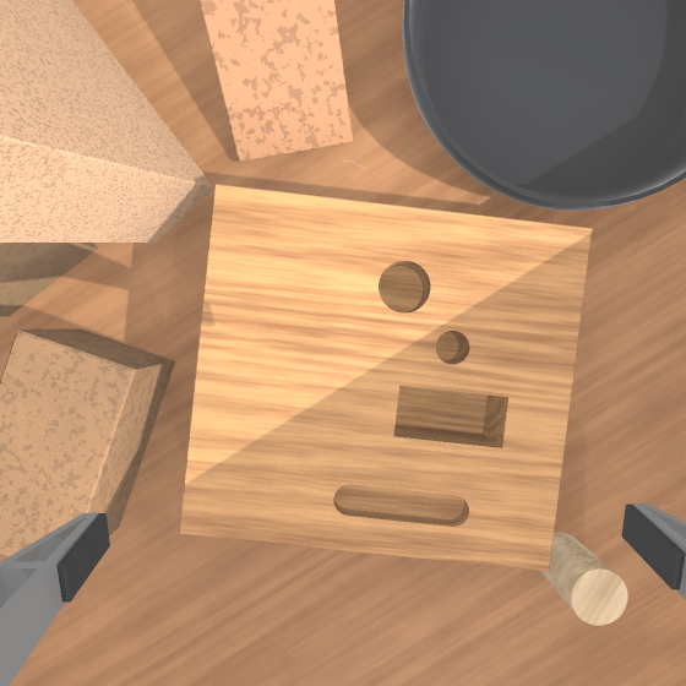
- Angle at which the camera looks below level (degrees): 88°
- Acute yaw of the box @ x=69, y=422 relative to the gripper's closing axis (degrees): 70°
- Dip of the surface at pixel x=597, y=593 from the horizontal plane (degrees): 0°
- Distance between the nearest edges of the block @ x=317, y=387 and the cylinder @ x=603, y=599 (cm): 1.0 centimeters
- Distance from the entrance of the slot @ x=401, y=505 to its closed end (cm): 0.7 centimeters
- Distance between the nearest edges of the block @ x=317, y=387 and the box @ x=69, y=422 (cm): 1.8 centimeters
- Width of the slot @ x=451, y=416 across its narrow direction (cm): 2.0 centimeters
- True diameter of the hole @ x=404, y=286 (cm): 2.0 centimeters
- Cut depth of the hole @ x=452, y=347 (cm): 1.7 centimeters
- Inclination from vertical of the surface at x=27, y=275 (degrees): 0°
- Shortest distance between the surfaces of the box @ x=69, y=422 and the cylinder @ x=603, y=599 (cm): 18.7 centimeters
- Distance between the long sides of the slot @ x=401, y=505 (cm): 1.3 centimeters
